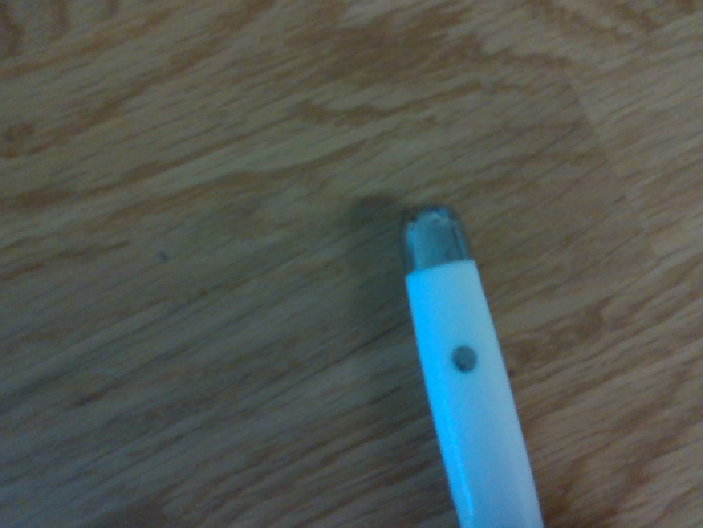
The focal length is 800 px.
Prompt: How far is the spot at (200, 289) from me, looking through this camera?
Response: 15.5 cm

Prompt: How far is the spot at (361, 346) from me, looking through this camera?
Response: 15.3 cm

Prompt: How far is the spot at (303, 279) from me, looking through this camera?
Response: 15.5 cm

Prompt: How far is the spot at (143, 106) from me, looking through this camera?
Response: 16.1 cm

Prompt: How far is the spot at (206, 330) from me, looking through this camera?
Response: 15.4 cm

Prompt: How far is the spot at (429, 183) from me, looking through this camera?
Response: 15.9 cm

